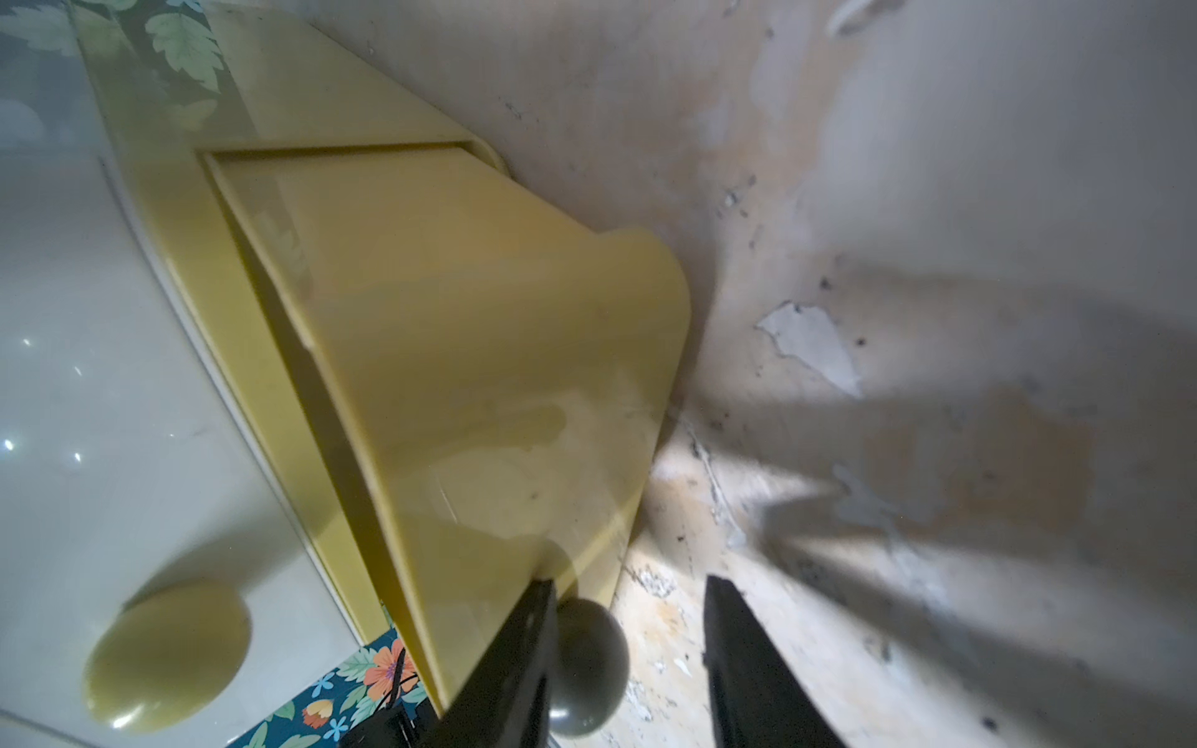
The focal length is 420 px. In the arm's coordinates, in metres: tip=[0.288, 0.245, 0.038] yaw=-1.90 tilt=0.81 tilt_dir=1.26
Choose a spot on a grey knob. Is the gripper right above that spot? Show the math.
Grey knob: pixel (585, 667)
Where the gripper would land: (699, 529)
Gap right in the picture ≈ -0.001 m
Gap up in the picture ≈ -0.013 m
Picture right, in the arm's axes = (cos(yaw), sin(yaw)) = (cos(-1.90), sin(-1.90)) = (-0.323, -0.946)
Picture up, in the arm's axes = (-sin(yaw), cos(yaw)) = (0.946, -0.323)
Move = gap right * picture right + gap up * picture up = -0.001 * (-0.323, -0.946) + (-0.013) * (0.946, -0.323) = (-0.012, 0.005) m
New position = tip + move = (0.288, 0.245) + (-0.012, 0.005) = (0.276, 0.250) m
Length of the move = sqrt((-0.012)^2 + 0.005^2) = 0.013 m
Lined up (within 0.02 m)? 0.013 < 0.02, so yes
